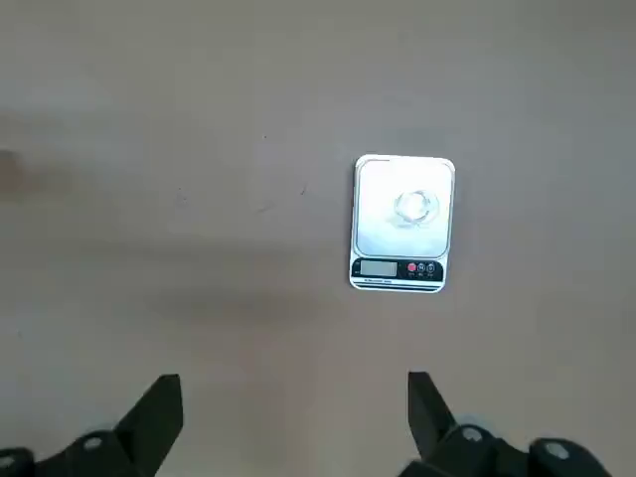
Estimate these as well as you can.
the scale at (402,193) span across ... 14.5 centimeters.
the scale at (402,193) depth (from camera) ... 56.3 centimeters.
